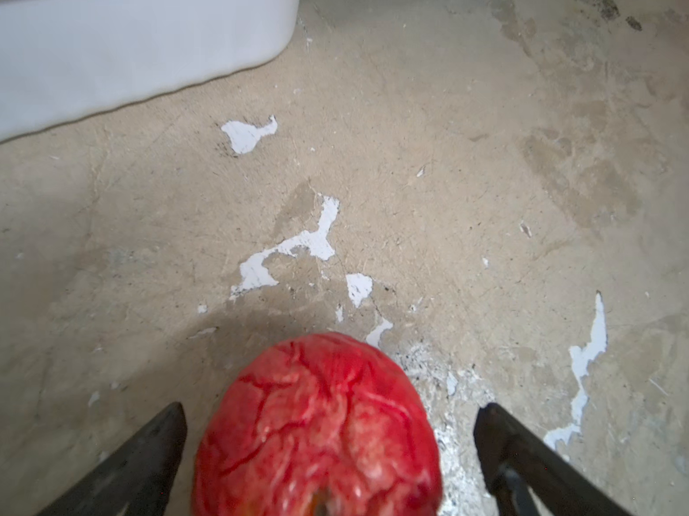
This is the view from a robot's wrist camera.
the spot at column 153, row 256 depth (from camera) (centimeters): 13
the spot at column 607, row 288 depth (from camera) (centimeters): 18
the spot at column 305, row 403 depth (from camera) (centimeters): 7
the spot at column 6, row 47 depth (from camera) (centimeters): 9
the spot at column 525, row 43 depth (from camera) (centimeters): 25
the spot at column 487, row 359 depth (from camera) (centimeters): 15
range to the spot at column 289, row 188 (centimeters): 15
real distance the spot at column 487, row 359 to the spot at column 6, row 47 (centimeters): 22
